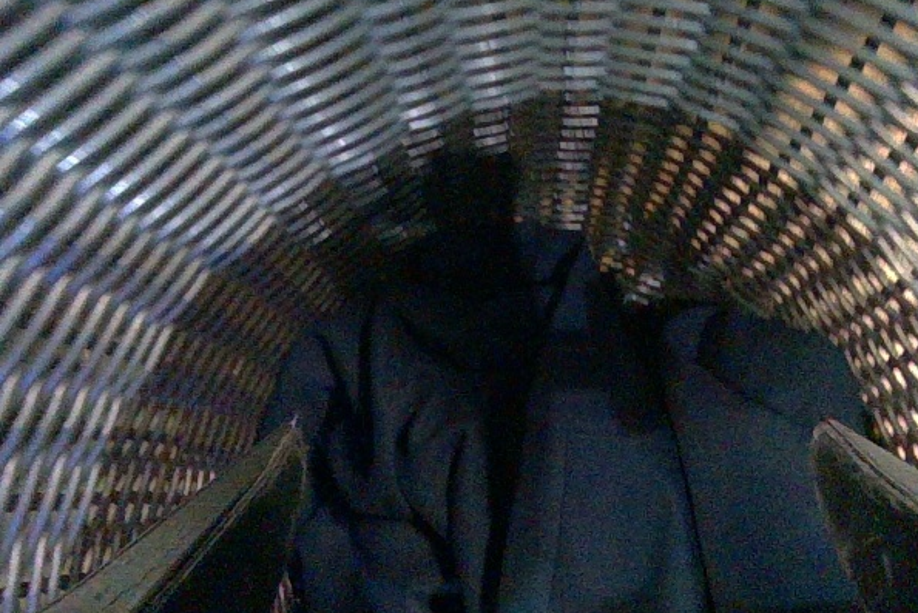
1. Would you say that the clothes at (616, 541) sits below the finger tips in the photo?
Yes.
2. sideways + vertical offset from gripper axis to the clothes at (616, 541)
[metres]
Right: 0.042 metres, then down: 0.142 metres.
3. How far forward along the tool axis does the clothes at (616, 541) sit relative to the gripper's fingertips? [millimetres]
92 millimetres.
